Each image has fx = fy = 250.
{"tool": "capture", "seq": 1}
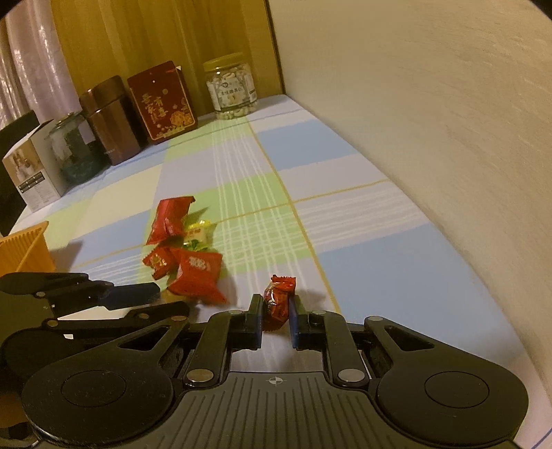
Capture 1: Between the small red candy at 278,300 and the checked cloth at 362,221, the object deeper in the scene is the checked cloth.
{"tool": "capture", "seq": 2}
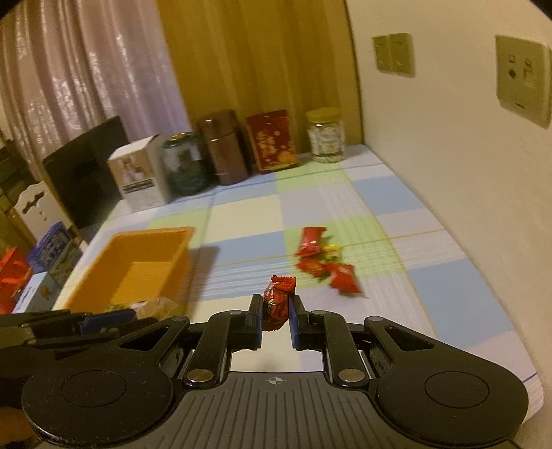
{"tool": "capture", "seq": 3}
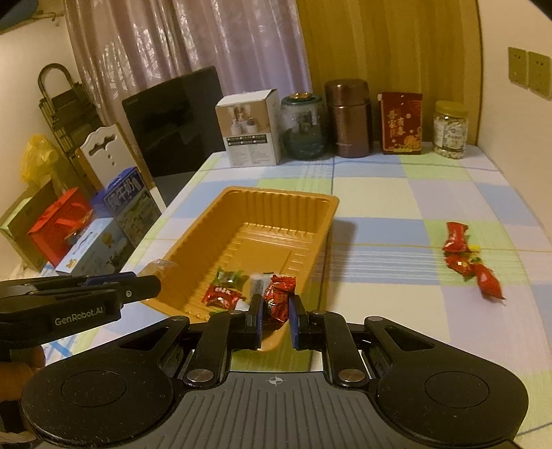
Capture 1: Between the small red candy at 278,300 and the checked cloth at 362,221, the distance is one hundred thirty-three millimetres.
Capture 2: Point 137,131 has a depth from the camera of one thousand four hundred twenty-three millimetres.
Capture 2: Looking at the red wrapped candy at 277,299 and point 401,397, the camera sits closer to point 401,397.
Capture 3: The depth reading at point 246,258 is four hundred twenty millimetres.
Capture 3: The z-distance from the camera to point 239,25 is one thousand one hundred eleven millimetres.
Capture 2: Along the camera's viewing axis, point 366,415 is forty-three millimetres out.
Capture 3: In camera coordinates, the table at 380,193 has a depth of four hundred eighty-one millimetres.
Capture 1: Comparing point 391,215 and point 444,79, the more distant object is point 391,215.
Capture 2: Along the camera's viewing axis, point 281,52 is five hundred sixty-four millimetres out.
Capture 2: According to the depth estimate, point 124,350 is sixty-one millimetres from the camera.
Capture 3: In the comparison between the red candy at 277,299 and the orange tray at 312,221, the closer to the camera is the red candy.
